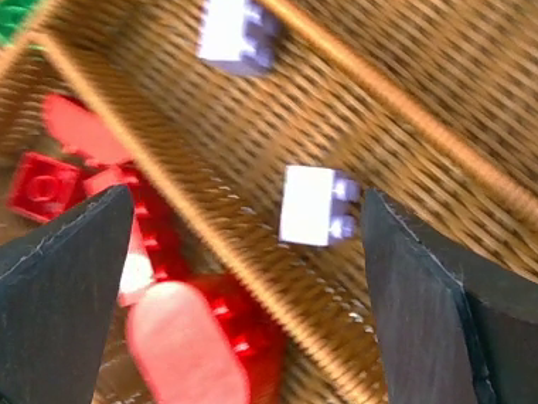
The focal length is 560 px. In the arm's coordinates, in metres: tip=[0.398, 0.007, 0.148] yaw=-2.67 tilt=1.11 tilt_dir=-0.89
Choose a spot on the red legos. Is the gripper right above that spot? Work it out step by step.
Red legos: pixel (184, 362)
Spot straight below the gripper: (335, 216)
Gap right in the picture ≈ -0.052 m
Gap up in the picture ≈ -0.056 m
Picture right, in the arm's axes = (cos(yaw), sin(yaw)) = (cos(-2.67), sin(-2.67)) = (-0.891, -0.454)
Picture up, in the arm's axes = (-sin(yaw), cos(yaw)) = (0.454, -0.891)
Move = gap right · picture right + gap up · picture up = -0.052 · (-0.891, -0.454) + (-0.056) · (0.454, -0.891) = (0.021, 0.074) m
New position = tip + move = (0.398, 0.007) + (0.021, 0.074) = (0.419, 0.081) m
Length of the move = √(0.021² + 0.074²) = 0.077 m
Lined up (within 0.02 m)? 0.077 ≥ 0.02, so no
